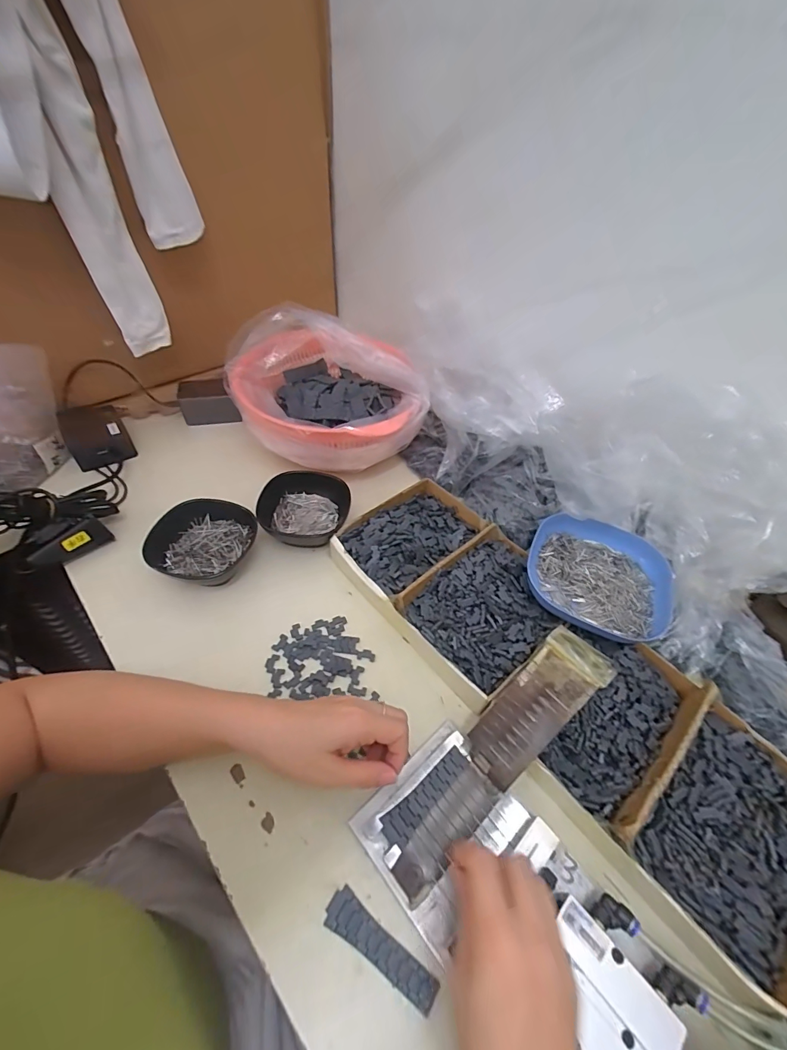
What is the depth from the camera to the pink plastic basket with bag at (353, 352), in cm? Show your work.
Edge pixels: (233, 349), (414, 437)
Physical size across the view ≈ 28.5 cm
Size in the image = √((414 − 233)² + (437 − 349)²) = 201 px
Focal length ≈ 400 px
Distance from the camera = focal length × physical size ÷ size in the image = 400 × 28.5 ÷ 201 = 56.7 cm
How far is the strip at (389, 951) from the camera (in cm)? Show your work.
Edge pixels: (330, 900), (434, 1004)
Physical size across the view ≈ 10.2 cm
Size in the image = √((434 − 330)² + (1004 − 900)²) = 147 px
Distance from the camera = focal length × physical size ÷ size in the image = 400 × 10.2 ÷ 147 = 27.8 cm
